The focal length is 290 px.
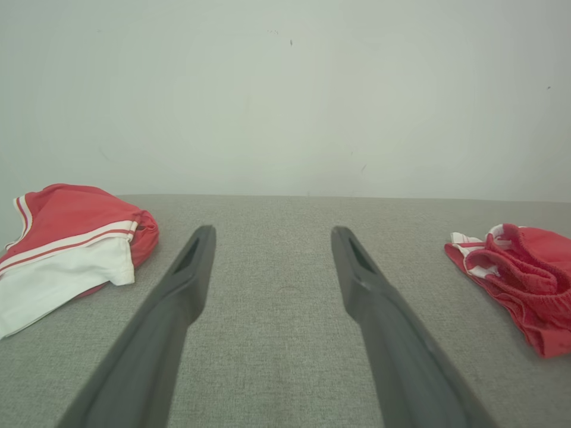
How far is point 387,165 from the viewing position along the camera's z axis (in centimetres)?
68.5

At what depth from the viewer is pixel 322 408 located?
7.48 inches

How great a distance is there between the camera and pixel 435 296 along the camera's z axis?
0.28m

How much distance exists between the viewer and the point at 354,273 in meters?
0.09

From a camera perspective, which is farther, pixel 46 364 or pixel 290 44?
pixel 290 44

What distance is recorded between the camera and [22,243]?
0.29 metres

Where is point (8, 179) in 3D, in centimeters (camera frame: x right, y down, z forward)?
(-64.5, -8.2, 60.4)

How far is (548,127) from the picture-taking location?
68.7 cm

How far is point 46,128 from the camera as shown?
1.870ft

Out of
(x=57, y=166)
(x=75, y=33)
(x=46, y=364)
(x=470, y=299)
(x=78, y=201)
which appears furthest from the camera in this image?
(x=57, y=166)

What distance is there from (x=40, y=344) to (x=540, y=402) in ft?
1.27

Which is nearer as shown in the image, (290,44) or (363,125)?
(290,44)

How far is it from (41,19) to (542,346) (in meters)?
0.85

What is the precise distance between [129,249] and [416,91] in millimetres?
626

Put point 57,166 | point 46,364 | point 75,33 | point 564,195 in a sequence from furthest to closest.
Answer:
point 564,195, point 57,166, point 75,33, point 46,364

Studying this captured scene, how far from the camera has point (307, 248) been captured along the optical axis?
0.34 metres

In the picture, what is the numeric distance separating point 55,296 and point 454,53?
0.77m

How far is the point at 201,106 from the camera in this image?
58.8 cm

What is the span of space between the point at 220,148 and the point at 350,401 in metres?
0.54

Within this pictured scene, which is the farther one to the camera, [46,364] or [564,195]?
[564,195]

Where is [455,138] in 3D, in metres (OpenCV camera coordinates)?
(0.380, -0.169, 0.675)

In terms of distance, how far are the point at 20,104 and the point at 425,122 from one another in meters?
0.86

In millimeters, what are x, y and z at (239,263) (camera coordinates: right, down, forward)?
(-50, 53, 306)
